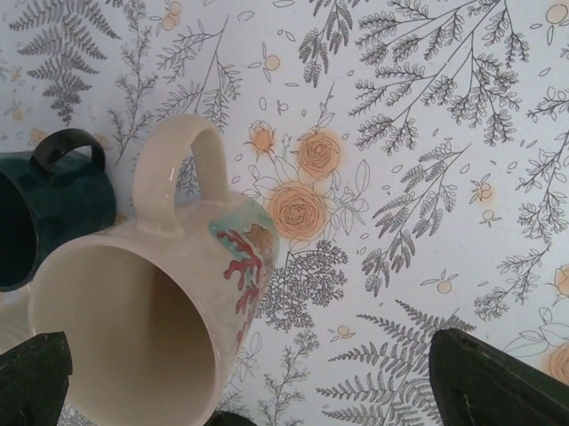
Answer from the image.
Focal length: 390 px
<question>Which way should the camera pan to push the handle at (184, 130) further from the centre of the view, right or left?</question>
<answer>right</answer>
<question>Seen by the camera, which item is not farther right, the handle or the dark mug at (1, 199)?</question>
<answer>the dark mug</answer>
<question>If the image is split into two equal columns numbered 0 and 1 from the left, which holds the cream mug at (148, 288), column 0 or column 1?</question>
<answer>column 0</answer>
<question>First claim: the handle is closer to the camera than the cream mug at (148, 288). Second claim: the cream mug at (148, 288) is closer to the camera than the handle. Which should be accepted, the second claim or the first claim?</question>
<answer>the first claim</answer>
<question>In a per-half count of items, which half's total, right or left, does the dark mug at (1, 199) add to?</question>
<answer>left</answer>
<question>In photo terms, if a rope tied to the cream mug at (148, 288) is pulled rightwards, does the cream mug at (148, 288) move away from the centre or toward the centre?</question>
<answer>toward the centre</answer>
